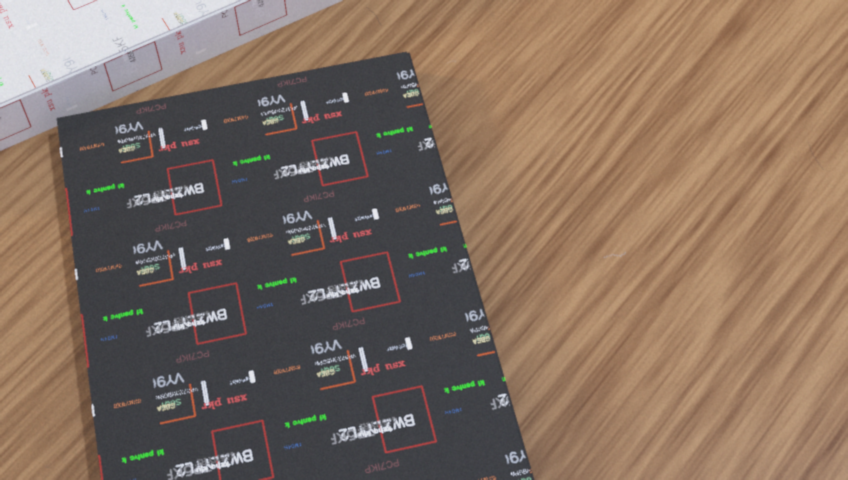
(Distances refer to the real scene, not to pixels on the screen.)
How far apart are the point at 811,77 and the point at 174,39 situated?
0.25 m

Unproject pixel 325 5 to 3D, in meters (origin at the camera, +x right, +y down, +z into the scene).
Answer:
(-0.040, -0.096, 0.597)

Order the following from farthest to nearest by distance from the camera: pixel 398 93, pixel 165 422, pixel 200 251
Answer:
1. pixel 398 93
2. pixel 200 251
3. pixel 165 422

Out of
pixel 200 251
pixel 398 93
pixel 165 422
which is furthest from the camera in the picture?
pixel 398 93

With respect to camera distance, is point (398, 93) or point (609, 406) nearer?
point (609, 406)

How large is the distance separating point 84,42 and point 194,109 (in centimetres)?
5.0

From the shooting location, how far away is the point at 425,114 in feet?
1.81

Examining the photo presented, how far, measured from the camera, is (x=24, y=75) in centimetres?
55.0

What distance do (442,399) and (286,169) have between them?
4.33 inches

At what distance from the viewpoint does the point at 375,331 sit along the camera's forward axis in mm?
504

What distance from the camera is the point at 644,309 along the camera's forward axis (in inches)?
20.53

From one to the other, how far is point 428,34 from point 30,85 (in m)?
0.16

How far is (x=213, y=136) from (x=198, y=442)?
0.12 m

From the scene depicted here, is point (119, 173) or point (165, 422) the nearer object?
point (165, 422)

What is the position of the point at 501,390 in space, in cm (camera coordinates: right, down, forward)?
(2.6, 5.1, 49.1)

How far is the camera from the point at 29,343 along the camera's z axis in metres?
0.52

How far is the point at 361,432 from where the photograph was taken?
48.4cm

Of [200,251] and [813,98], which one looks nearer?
[200,251]

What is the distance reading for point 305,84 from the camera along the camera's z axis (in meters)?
0.56

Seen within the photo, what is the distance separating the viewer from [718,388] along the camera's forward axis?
1.655 ft

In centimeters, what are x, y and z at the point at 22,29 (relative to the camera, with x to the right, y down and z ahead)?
(-15.4, -8.1, 56.2)

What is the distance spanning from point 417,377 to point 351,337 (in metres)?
0.03

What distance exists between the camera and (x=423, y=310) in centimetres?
50.8
